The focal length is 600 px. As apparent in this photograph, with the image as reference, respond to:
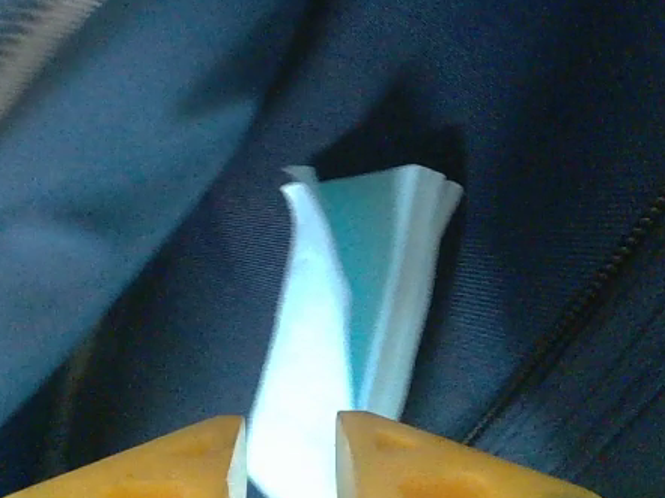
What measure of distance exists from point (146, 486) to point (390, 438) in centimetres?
3.2

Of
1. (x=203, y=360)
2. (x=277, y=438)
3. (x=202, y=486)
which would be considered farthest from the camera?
(x=203, y=360)

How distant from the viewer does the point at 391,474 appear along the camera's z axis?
0.237 feet

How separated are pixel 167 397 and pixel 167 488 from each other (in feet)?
0.41

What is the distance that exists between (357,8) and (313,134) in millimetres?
33

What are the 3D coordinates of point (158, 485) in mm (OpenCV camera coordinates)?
(-21, 28, 70)

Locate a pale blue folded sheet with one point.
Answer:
[375, 282]

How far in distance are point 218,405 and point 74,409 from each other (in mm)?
82

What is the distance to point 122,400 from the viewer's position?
0.20 metres

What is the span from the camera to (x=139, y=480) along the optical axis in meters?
0.07

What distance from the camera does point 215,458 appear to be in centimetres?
7.5

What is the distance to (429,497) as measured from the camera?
2.89 inches

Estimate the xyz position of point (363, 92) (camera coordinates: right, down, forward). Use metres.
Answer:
(0.007, -0.038, 0.145)

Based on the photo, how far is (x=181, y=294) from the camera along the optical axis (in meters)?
0.19

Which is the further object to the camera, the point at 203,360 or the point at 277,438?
the point at 203,360

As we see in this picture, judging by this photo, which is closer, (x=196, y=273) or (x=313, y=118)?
(x=313, y=118)

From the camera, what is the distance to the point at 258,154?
16.7cm

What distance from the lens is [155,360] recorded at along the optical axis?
19.4cm
